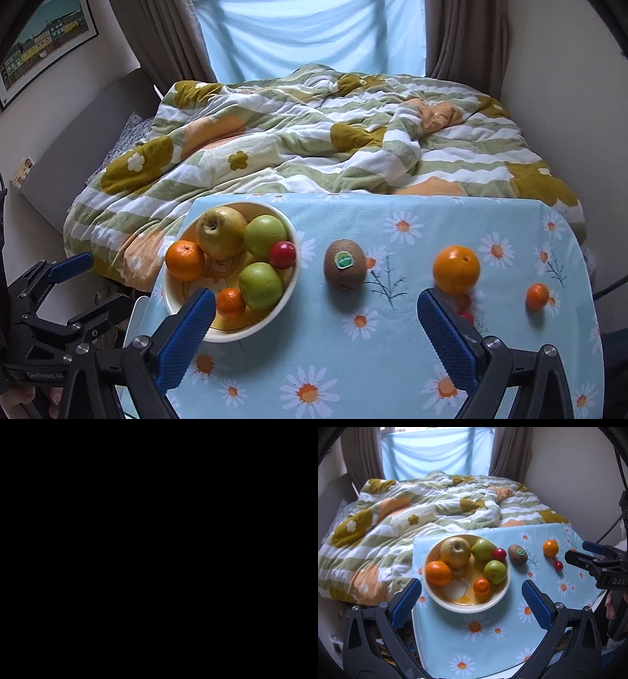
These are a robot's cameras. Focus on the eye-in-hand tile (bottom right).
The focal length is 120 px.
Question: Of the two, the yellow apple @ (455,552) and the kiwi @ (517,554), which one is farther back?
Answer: The kiwi.

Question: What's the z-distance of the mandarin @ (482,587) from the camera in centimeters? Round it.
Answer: 23 centimeters.

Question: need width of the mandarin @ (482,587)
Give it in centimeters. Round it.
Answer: 3 centimeters.

